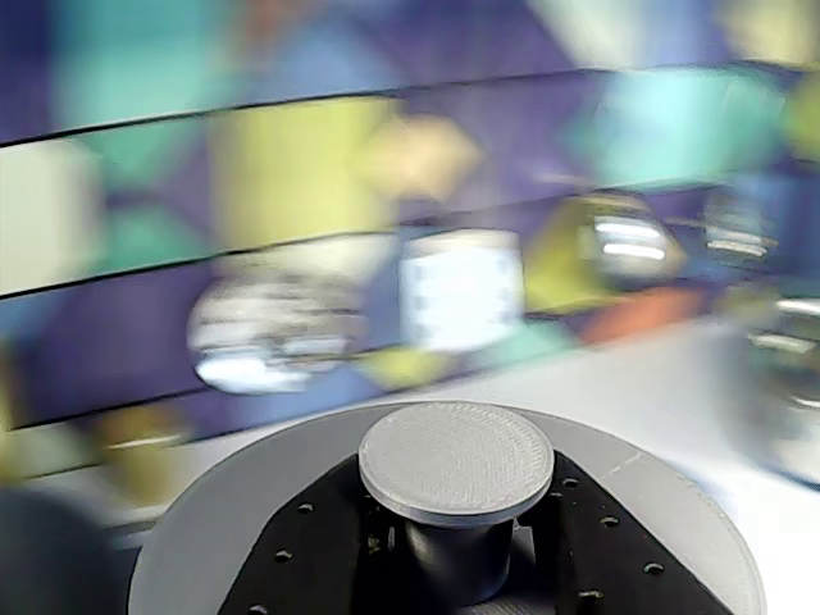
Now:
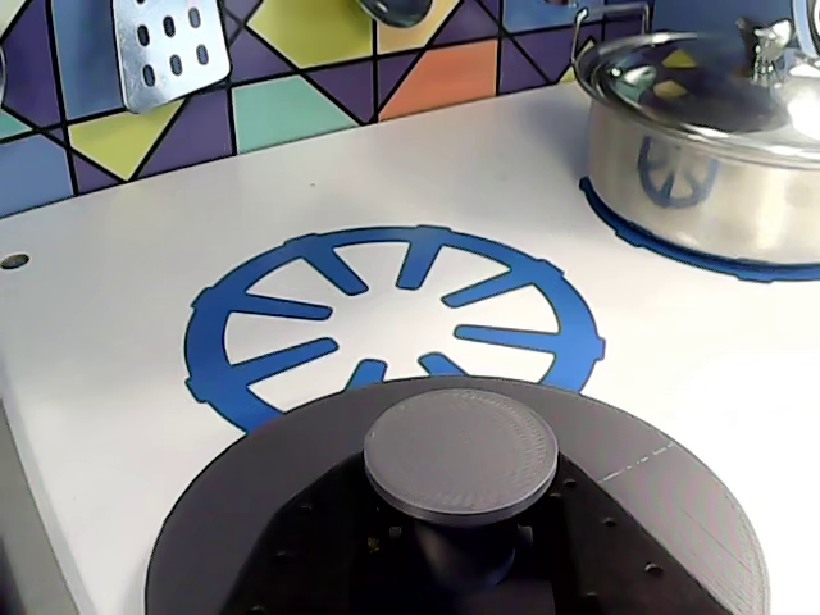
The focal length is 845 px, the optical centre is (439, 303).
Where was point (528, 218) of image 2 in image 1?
[699, 454]
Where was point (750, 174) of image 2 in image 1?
out of view
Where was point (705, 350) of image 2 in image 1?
out of view
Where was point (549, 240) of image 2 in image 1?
[715, 475]
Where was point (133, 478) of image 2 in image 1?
out of view
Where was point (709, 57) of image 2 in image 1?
out of view
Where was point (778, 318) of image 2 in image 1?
out of view
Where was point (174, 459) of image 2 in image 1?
out of view
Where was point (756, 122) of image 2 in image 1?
out of view
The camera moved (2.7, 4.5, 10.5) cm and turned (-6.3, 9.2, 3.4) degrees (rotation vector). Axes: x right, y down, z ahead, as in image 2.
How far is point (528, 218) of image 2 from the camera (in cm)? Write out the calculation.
Same point in image 1: (699, 454)
Lens distortion: small
Without the rotation = (699, 454) rotated by (6.3, -9.2, -3.4) degrees = (559, 345)
Shift in y = 345 - 218 = 127 px
Pixels from centre = 345 - 303 = 42 px
Depth = (focal length × move down - pixels from centre × move ahead) / shift = (845 × 4.5 - 42 × 10.5) / 127 = (3802.5 - 441) / 127 = 3361.5 / 127 = 26.5 cm
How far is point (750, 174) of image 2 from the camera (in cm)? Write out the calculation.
Same point in image 1: out of view, so can't triangulate
Estimated depth ≈ 21.6 cm
